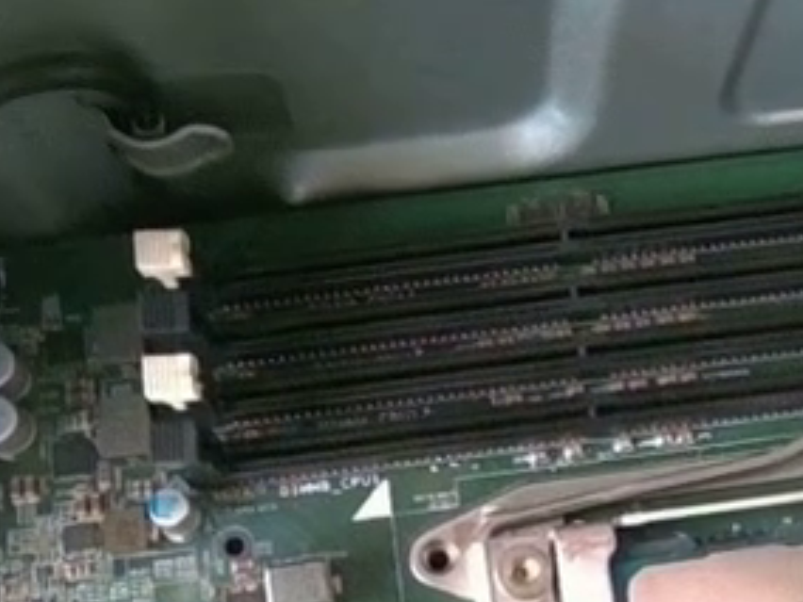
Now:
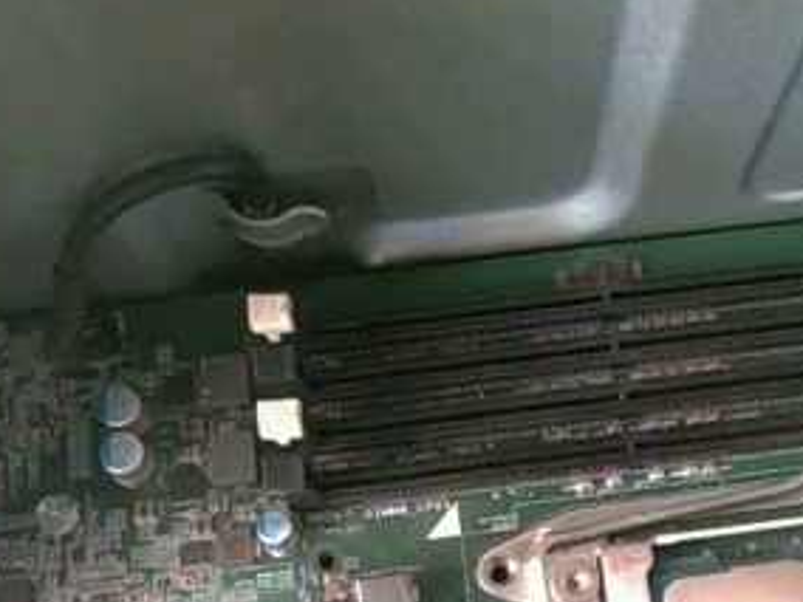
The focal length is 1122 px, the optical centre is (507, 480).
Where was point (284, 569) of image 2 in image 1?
[184, 556]
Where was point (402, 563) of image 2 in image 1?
[323, 549]
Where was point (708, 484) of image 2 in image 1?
[683, 455]
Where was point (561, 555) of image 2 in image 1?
[507, 538]
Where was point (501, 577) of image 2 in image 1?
[439, 565]
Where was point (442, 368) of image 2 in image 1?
[371, 320]
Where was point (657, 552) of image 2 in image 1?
[621, 535]
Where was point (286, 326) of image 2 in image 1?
[181, 268]
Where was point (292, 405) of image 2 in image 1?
[184, 361]
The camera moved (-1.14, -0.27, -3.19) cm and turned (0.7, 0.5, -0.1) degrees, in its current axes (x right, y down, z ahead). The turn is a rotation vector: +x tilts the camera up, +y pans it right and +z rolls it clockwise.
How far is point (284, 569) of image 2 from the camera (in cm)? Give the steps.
In image 1: (184, 556)
Lens distortion: small
With the camera's turn undone = (184, 556) rotated by (-0.7, -0.5, 0.1) degrees = (173, 569)
Disparity in x = 173 − 284 = -111 px
Pixels from centre = 173 − 507 = -334 px
Depth = (focal length × move right − pixels from centre × move ahead) ÷ disparity = (1122 × (-1.14) − (-334) × (-3.19)) ÷ (-111) = (-1279.08 − 1065.46) ÷ (-111) = -2344.54 ÷ (-111) = 21.1 cm
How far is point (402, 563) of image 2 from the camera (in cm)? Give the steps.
In image 1: (323, 549)
Lens distortion: small
With the camera's turn undone = (323, 549) rotated by (-0.7, -0.5, 0.1) degrees = (313, 563)
Disparity in x = 313 − 402 = -89 px
Pixels from centre = 313 − 507 = -194 px
Depth = (focal length × move right − pixels from centre × move ahead) ÷ disparity = (1122 × (-1.14) − (-194) × (-3.19)) ÷ (-89) = (-1279.08 − 618.86) ÷ (-89) = -1897.94 ÷ (-89) = 21.3 cm
